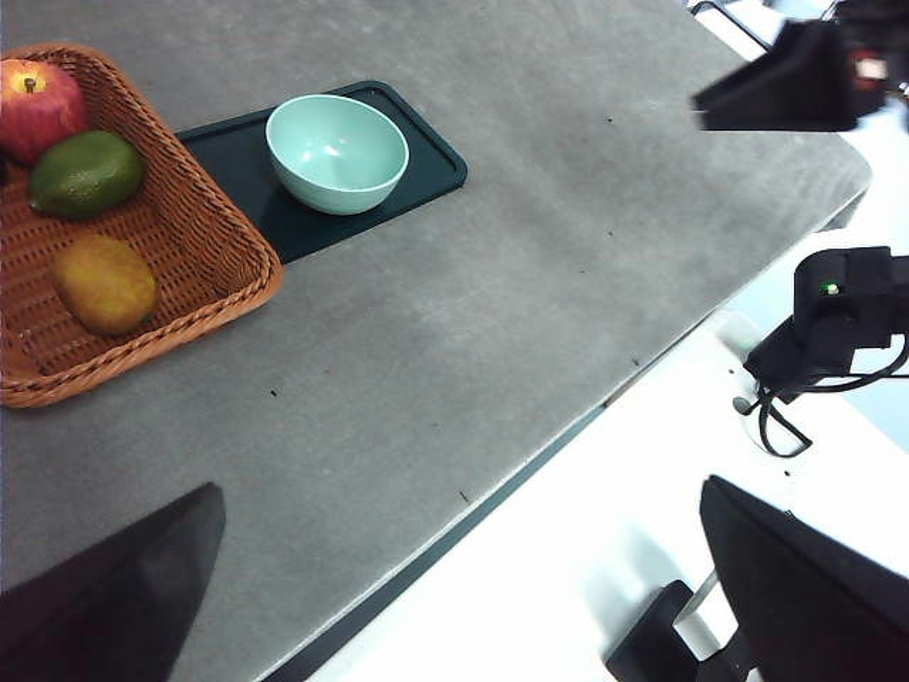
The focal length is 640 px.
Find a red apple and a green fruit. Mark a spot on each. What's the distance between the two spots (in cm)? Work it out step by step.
Red apple: at (39, 108), depth: about 45.8 cm
Green fruit: at (85, 171), depth: about 45.9 cm
Difference across the image: about 5.6 cm
Depth difference = 45.9 - 45.8 = 0.1 cm
Total distance = sqrt(difference across the image^2 + depth difference^2) = sqrt(5.6^2 + 0.1^2) = 5.6 cm
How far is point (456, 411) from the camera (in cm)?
50.5
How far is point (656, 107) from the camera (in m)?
0.845
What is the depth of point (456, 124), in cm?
70.6
